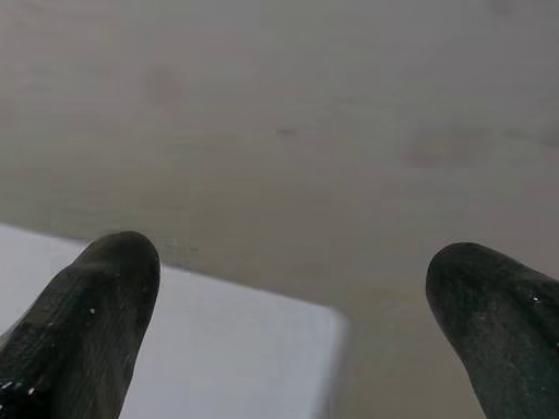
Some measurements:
range to point 83,260 (cm):
8.1
point 105,373 camera range (cm):
7.1
est. distance point 522,409 to point 105,373 (cm):
6.7
camera range to point 326,356 (cm):
34.9
